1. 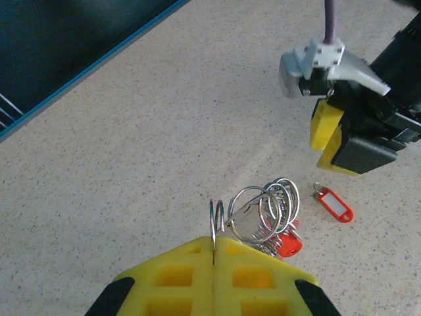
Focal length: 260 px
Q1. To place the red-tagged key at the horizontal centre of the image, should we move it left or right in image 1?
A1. left

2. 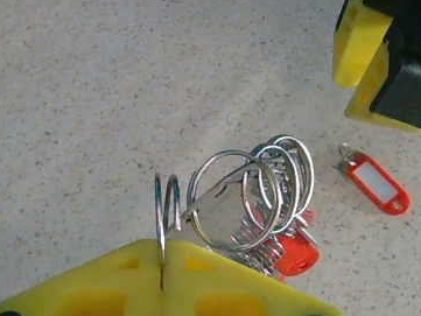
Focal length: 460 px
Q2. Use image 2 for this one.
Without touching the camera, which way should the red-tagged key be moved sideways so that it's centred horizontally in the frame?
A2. left

